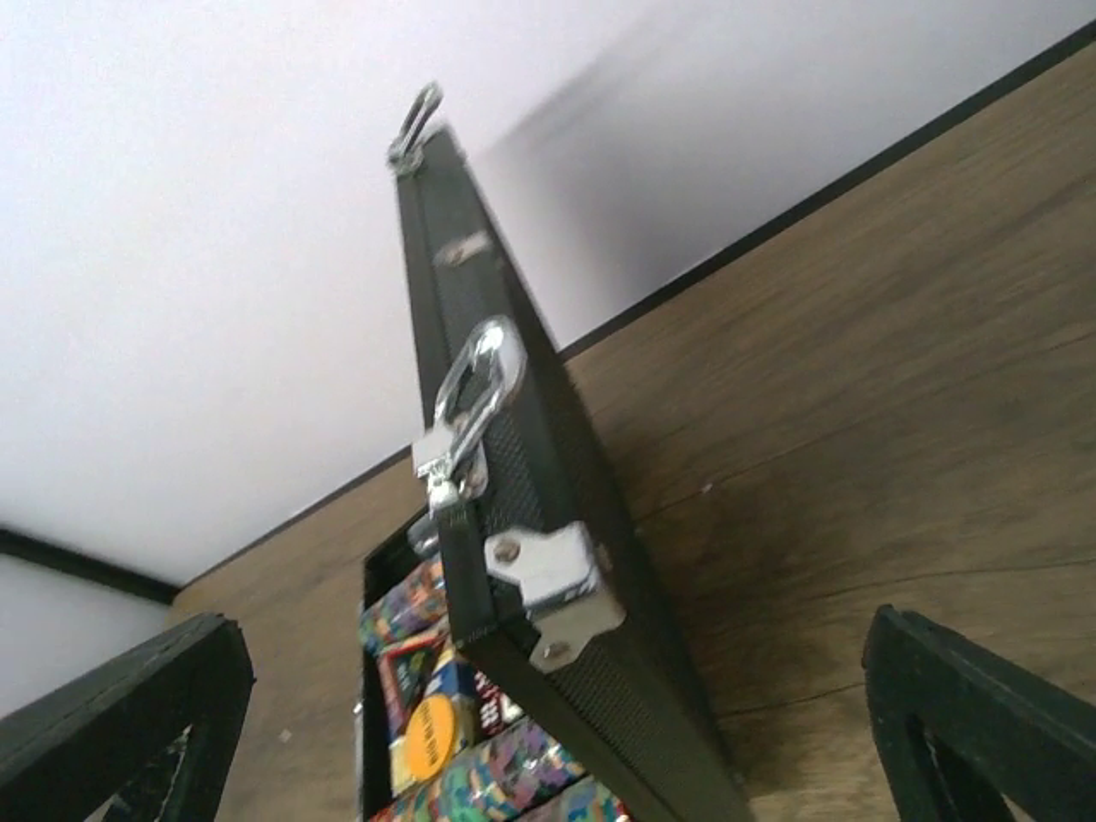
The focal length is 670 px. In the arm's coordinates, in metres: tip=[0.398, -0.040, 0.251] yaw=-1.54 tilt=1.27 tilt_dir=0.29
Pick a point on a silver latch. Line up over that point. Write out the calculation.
Silver latch: pixel (572, 607)
Going straight down, the gripper lands: below the image
Gap right in the image ≈ -0.013 m
Gap up in the image ≈ 0.019 m
Image right, in the arm's axes = (cos(yaw), sin(yaw)) = (cos(-1.54), sin(-1.54)) = (0.031, -1.000)
Image up, in the arm's axes = (-sin(yaw), cos(yaw)) = (1.000, 0.031)
Move = gap right × image right + gap up × image up = -0.013 × (0.031, -1.000) + 0.019 × (1.000, 0.031) = (0.019, 0.014) m
Target = tip + move = (0.398, -0.040) + (0.019, 0.014) = (0.417, -0.026) m
Distance to move = √(0.019² + 0.014²) = 0.024 m
Lined up already (within 0.02 m)? 0.024 ≥ 0.02, so no
